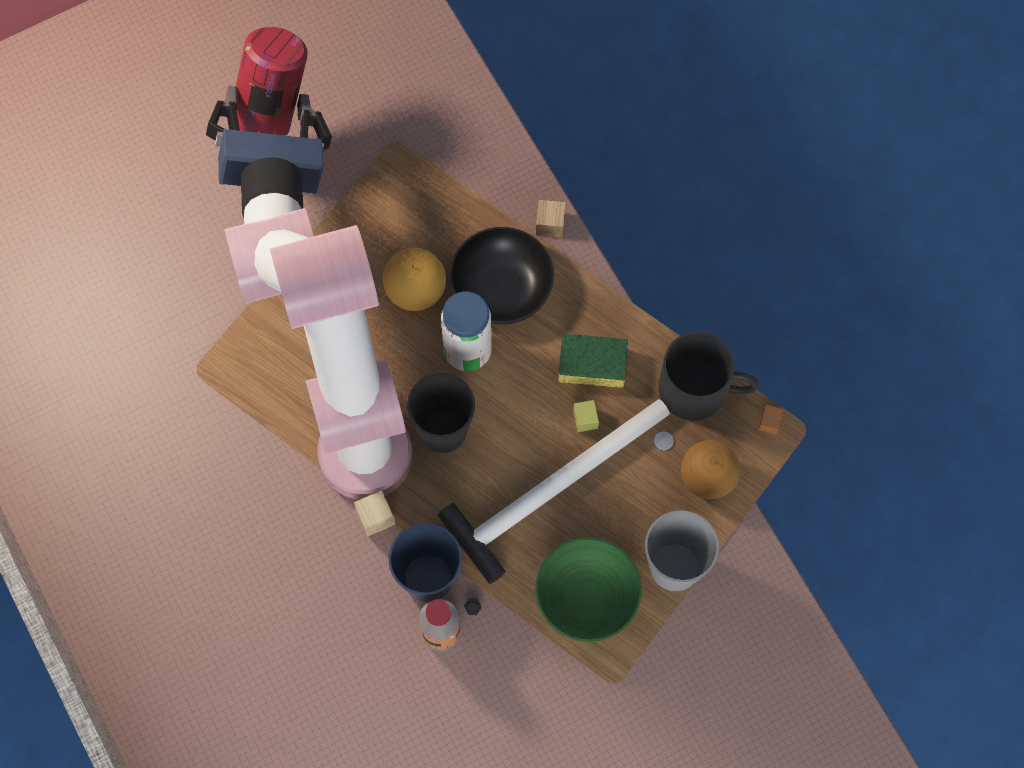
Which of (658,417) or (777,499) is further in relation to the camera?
(777,499)

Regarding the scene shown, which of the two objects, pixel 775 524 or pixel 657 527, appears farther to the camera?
pixel 775 524

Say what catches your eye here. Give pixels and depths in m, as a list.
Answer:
- mug [699,376]: 2.626 m
- cube [550,218]: 2.669 m

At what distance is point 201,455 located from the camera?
2.593 meters

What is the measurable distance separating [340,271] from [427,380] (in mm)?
384

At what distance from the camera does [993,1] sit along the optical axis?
147.10 inches

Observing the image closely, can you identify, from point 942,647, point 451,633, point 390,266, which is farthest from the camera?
point 942,647

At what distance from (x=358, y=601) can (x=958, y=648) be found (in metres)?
1.238

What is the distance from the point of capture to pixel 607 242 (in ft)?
11.706

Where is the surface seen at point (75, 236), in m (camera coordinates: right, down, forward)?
(-0.587, -0.198, 2.696)

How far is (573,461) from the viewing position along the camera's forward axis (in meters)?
2.567

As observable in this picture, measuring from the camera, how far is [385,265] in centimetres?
268.1

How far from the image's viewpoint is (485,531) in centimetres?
253.2

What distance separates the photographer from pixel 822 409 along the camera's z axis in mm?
3464

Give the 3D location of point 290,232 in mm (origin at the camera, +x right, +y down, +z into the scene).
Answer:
(-257, -176, 2329)

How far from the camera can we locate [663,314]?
3522 mm

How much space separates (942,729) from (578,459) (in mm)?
1054

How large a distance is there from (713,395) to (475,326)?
1.026ft
